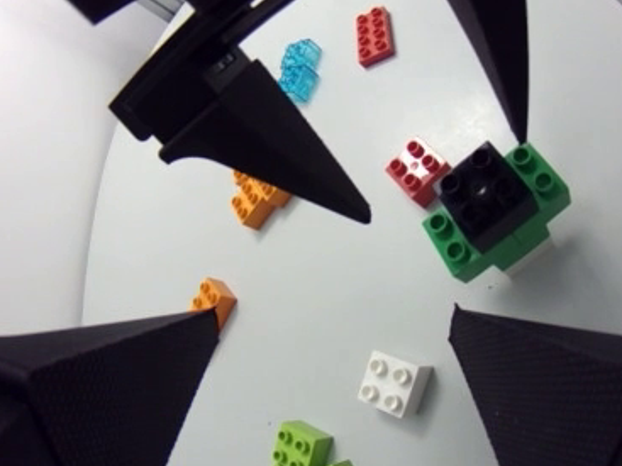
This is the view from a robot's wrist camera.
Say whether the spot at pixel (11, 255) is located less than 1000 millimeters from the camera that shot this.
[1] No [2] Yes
[2] Yes
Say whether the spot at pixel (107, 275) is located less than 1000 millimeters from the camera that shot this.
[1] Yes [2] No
[1] Yes
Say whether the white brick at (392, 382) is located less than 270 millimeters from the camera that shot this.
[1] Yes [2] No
[1] Yes
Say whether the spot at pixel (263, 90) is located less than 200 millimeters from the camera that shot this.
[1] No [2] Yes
[2] Yes
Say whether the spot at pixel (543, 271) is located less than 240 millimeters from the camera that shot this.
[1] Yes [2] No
[1] Yes
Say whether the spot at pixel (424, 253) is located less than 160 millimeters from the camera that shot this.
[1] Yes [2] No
[2] No
